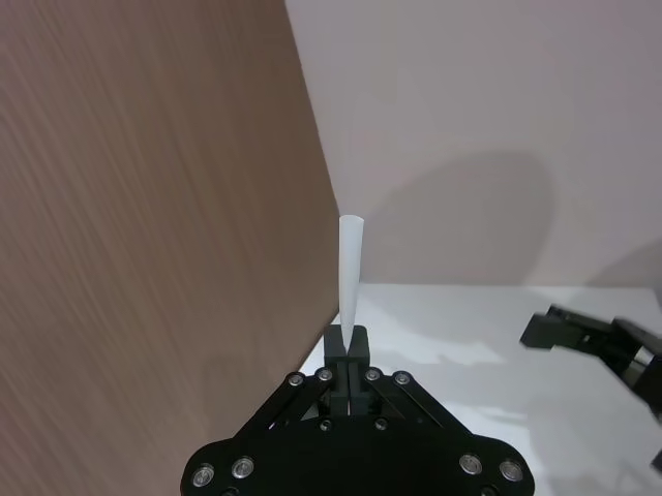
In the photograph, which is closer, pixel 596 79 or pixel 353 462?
pixel 353 462

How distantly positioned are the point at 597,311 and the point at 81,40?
748 millimetres

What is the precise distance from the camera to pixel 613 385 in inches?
19.54

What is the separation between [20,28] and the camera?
0.315 m

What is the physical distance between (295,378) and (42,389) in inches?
11.23

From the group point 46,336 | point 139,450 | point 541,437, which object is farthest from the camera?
point 541,437

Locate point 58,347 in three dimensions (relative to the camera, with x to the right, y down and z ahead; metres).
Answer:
(-0.227, 0.081, 0.337)

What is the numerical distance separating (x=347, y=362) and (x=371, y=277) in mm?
693

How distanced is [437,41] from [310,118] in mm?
239

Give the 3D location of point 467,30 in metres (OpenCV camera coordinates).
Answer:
(0.190, -0.306, 0.560)

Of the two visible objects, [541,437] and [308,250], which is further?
[308,250]

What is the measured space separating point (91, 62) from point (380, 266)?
59.7 cm

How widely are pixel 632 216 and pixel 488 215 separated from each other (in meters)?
0.202

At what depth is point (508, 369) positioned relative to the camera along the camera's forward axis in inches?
22.00

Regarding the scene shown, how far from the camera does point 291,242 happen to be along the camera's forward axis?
25.65 inches

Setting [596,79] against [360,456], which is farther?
[596,79]

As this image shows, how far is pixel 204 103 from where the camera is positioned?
0.487 metres

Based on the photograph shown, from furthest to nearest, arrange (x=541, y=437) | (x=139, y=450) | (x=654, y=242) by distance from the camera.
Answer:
(x=654, y=242)
(x=541, y=437)
(x=139, y=450)

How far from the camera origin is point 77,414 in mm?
350

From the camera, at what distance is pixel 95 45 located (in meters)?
0.368

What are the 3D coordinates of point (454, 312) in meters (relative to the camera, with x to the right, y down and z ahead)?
(0.216, 0.108, 0.704)

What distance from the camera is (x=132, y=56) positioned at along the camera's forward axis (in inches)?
15.81

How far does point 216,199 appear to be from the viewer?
1.655 feet
